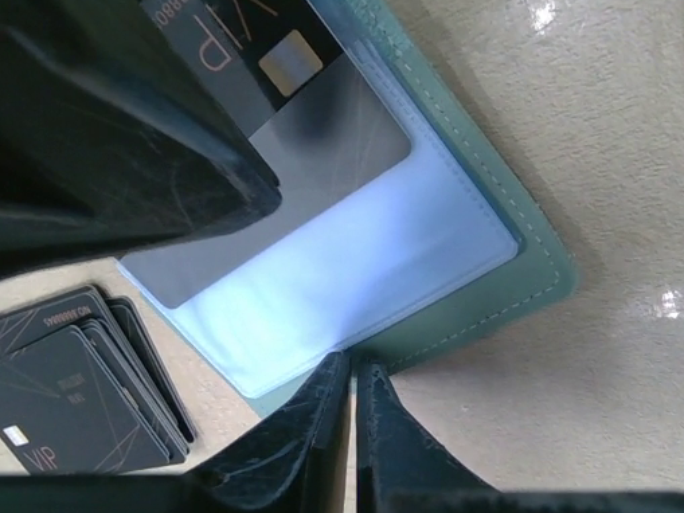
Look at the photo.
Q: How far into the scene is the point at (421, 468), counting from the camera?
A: Around 7.6 centimeters.
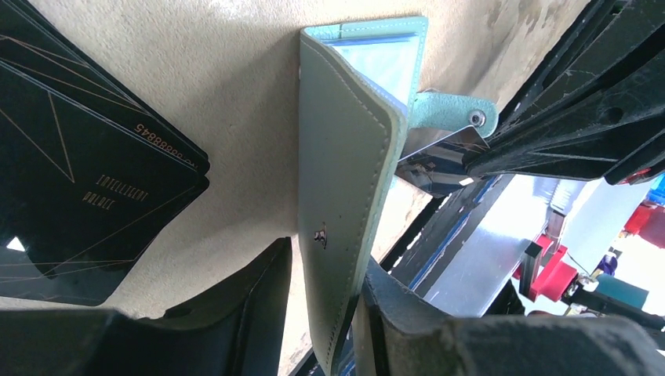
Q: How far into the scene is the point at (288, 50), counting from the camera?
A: Around 12.9 centimeters.
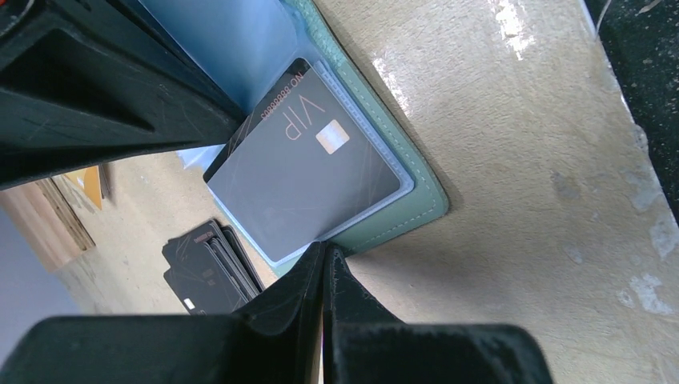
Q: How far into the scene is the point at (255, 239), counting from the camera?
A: Around 15.9 centimeters.
